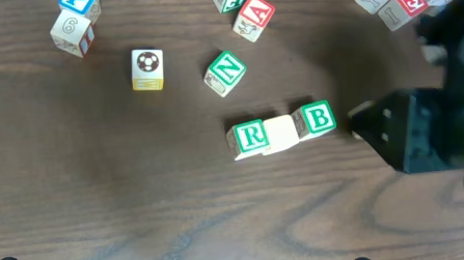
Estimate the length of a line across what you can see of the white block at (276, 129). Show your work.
Actual span ≈ 3.2 cm
Edges: (273, 118), (282, 150)
Span in the image = √((282 - 273)² + (150 - 118)²) = 33 px
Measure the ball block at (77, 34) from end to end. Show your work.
Actual span ≈ 3.8 cm
Edges: (54, 25), (92, 41)
Span in the image = √((92 - 54)² + (41 - 25)²) = 41 px
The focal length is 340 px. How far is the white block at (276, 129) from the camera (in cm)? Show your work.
Distance from the camera = focal length × actual span / span in the image = 340 × 3.2 / 33 = 33.0 cm
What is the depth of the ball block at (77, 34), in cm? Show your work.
Distance from the camera = focal length × actual span / span in the image = 340 × 3.8 / 41 = 31.5 cm
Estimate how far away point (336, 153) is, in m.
0.359
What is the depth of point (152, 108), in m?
0.348
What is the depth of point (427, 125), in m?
0.255
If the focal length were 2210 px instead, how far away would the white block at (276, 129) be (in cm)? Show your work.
Distance from the camera = focal length × actual span / span in the image = 2210 × 3.2 / 33 = 214.3 cm
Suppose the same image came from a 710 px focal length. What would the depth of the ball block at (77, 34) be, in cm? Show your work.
Distance from the camera = focal length × actual span / span in the image = 710 × 3.8 / 41 = 65.8 cm
